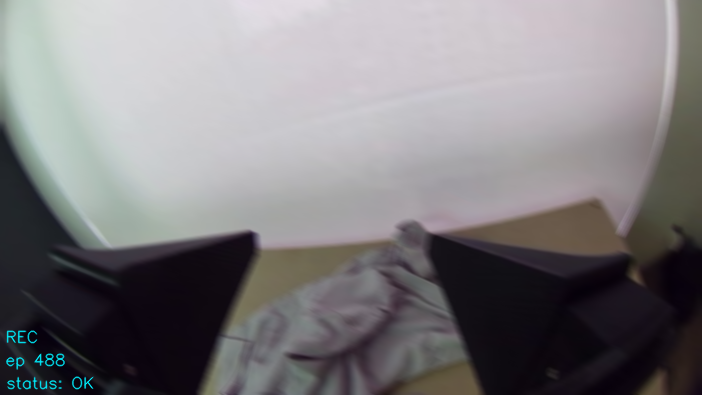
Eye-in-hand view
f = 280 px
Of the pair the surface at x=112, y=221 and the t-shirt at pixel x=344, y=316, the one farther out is the surface at x=112, y=221.
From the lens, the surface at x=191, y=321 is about 0.062m away.
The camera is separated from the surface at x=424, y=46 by 0.295m.
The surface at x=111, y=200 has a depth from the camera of 0.575m.
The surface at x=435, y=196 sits 0.448m from the camera.
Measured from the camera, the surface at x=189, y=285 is 0.063m away.
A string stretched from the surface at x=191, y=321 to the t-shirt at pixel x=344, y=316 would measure 0.290m.
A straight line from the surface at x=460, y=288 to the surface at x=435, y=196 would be 0.380m long.
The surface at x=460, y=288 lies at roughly 0.084m from the camera.
